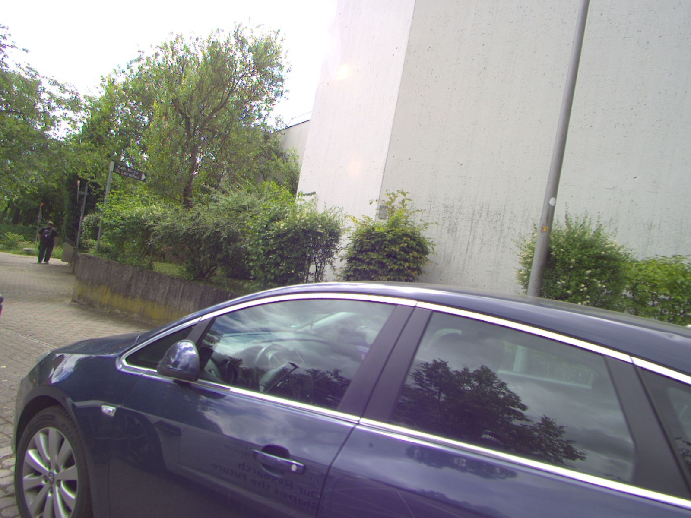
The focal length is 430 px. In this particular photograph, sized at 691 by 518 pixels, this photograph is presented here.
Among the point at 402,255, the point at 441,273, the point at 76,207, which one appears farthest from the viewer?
the point at 76,207

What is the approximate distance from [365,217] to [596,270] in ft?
11.4

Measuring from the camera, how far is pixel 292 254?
20.5 feet

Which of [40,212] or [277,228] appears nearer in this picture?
[277,228]

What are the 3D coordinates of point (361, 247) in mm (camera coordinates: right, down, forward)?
(216, -154, 5968)

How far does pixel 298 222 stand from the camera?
6.16 m

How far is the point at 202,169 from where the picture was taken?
1350 centimetres

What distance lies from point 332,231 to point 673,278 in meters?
4.17

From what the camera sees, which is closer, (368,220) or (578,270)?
(578,270)

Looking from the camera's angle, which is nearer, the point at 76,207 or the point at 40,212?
the point at 76,207

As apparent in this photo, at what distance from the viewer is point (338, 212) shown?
26.1ft

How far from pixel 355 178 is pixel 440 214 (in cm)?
187

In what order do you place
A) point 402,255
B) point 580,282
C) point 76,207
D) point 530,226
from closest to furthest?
point 580,282 < point 402,255 < point 530,226 < point 76,207

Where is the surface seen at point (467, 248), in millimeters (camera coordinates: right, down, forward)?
(1837, -150, 6483)

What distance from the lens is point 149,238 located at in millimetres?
8432

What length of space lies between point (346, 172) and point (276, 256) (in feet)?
8.49

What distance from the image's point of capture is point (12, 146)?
1034 cm

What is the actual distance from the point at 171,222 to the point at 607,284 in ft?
22.4

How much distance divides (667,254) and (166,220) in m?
8.13

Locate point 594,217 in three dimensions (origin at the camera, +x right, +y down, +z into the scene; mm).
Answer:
(3326, -526, 5750)

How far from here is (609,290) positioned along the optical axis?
447 cm

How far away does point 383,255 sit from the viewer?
5854 mm

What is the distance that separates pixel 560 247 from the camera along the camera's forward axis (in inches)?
183
